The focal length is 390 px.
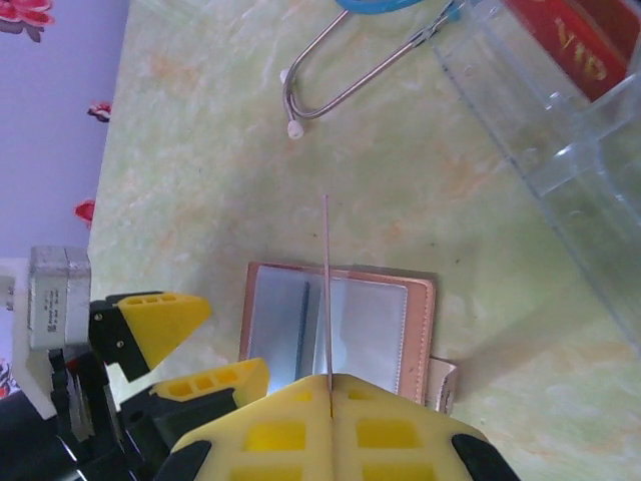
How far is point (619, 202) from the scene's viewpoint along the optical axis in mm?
162

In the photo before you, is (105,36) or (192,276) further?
(105,36)

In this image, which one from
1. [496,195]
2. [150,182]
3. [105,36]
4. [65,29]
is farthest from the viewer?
[105,36]

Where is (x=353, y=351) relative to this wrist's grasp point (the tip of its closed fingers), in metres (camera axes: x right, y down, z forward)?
(0.017, 0.032, 0.150)

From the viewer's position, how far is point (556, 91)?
0.603 ft

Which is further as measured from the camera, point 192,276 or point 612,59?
point 192,276

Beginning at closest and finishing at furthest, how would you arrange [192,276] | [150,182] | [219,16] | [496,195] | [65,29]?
[496,195] → [192,276] → [219,16] → [150,182] → [65,29]

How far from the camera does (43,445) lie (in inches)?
6.99

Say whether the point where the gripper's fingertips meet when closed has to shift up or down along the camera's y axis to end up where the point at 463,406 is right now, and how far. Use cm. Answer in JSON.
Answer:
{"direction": "down", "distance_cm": 4.7}

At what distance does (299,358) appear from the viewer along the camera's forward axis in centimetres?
27.0

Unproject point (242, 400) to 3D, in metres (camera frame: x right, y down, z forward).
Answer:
(-0.040, 0.078, 0.191)

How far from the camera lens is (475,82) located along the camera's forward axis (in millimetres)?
212

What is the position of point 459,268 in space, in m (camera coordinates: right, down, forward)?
(0.072, 0.014, 0.206)

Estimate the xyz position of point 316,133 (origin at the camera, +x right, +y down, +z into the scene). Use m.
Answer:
(-0.005, -0.080, 0.291)

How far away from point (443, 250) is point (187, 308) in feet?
0.618

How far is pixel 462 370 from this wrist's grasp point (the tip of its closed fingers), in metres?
0.129

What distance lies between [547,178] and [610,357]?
81 mm

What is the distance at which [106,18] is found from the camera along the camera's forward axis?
2.184 feet

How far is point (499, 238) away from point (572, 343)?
0.056m

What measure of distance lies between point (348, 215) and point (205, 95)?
24.9 cm

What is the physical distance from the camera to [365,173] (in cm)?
25.6

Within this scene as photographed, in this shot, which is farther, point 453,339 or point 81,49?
point 81,49

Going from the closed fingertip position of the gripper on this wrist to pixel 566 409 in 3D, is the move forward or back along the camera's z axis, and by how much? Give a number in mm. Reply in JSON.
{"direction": "forward", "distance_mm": 73}

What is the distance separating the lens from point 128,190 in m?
0.520

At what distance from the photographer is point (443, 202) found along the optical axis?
0.216m

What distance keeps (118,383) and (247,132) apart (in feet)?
1.063

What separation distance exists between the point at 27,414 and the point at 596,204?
27.6 cm
